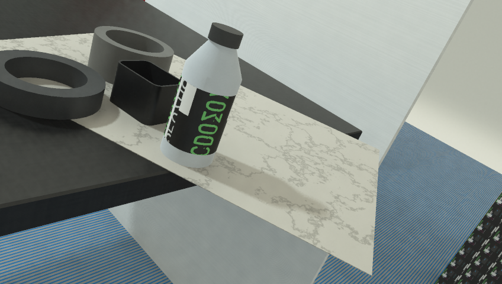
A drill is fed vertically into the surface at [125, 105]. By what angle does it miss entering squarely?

about 90 degrees

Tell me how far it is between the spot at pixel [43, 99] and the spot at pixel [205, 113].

about 14.8 cm

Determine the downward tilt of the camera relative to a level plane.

about 23 degrees

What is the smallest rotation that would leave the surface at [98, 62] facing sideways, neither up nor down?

about 0 degrees

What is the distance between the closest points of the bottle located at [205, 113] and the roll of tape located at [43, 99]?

about 7.7 cm

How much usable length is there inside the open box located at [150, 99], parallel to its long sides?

about 6.3 cm

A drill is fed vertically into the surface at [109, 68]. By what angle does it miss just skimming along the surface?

about 0 degrees

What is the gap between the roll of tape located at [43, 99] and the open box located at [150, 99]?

about 1.1 cm

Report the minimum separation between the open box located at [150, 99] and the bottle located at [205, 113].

about 2.9 cm

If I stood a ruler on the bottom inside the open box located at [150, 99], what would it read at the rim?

about 4.5 cm

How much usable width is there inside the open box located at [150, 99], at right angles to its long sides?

about 4.5 cm

